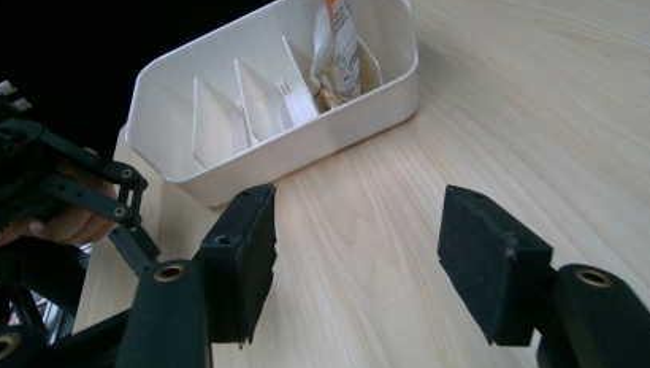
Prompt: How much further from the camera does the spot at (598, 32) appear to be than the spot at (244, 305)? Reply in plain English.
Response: 222 mm behind.

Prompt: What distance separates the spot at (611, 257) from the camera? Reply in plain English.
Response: It's roughly 186 mm from the lens.

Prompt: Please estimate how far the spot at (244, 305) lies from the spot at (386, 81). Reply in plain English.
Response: Approximately 316 mm.

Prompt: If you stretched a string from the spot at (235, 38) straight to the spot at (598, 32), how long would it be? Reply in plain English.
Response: approx 328 mm

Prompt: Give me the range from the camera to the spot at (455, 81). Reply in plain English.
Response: The camera is 315 mm from the spot at (455, 81).

